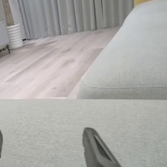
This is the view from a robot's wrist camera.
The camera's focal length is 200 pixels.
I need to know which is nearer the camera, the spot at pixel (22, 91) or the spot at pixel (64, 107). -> The spot at pixel (64, 107), by the look of it.
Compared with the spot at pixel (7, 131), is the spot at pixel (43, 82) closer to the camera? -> Nope
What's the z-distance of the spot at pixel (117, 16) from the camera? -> 360 cm, roughly.
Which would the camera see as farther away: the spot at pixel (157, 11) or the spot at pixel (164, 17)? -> The spot at pixel (157, 11) is farther.
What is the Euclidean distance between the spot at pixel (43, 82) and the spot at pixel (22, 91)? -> Straight line: 20 cm.
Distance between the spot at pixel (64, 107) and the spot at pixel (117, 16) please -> Somewhere around 346 cm.
